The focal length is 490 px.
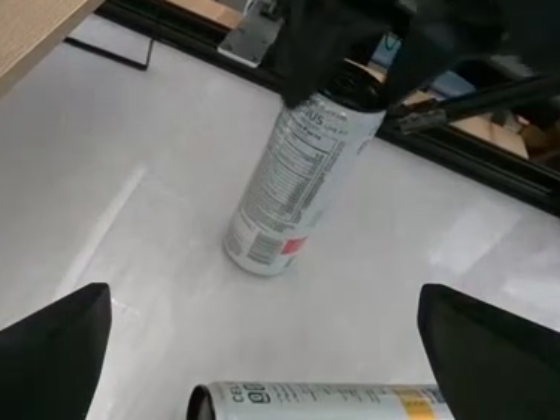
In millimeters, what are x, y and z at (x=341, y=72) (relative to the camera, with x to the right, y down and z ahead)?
(33, -77, 279)

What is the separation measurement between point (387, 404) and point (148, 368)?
138 mm

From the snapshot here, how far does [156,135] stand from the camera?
0.438 meters

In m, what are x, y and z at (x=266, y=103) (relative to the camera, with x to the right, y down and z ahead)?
(-0.017, -0.119, 0.546)

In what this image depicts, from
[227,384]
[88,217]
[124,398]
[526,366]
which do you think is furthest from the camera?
[88,217]

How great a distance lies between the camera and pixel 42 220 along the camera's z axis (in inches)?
12.85

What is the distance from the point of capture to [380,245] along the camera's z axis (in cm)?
45.1

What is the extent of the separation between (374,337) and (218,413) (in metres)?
0.181

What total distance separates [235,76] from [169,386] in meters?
0.381

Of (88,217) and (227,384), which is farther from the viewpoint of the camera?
(88,217)

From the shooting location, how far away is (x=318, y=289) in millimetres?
385

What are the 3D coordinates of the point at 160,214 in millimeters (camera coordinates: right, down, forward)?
(-95, 4, 374)

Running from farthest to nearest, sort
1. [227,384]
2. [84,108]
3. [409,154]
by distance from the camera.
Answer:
1. [409,154]
2. [84,108]
3. [227,384]

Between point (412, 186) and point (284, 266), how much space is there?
228mm

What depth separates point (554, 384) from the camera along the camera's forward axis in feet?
0.237

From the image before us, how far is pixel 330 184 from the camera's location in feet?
1.025

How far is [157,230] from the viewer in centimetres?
36.2

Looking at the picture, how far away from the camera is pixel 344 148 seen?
0.950ft

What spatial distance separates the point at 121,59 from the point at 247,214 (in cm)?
26.5

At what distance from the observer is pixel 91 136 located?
1.326ft

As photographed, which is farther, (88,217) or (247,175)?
(247,175)

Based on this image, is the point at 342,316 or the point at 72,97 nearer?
the point at 342,316

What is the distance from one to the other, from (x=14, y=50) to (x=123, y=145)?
0.689 ft
